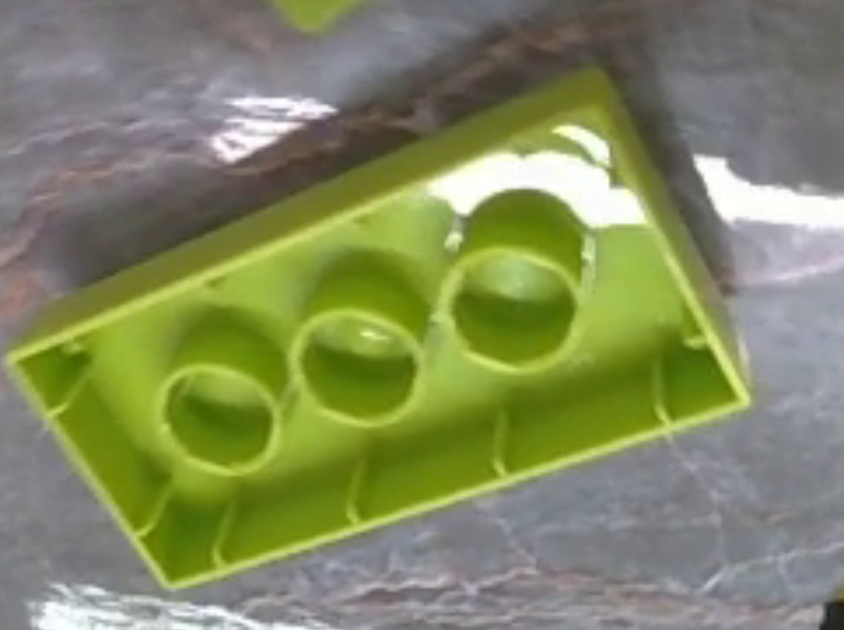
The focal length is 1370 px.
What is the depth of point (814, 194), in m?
0.124
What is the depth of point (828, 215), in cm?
12.4
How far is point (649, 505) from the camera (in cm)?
14.1
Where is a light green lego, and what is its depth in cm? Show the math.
Pixel: (485, 313)
Edges: (305, 195), (440, 506)
Size in the image = sqrt((440 - 305)^2 + (506 - 195)^2) = 339 px
True size: about 3.2 cm
Distance from the camera = focal length * true size / size in the image = 1370 * 3.2 / 339 = 12.9 cm
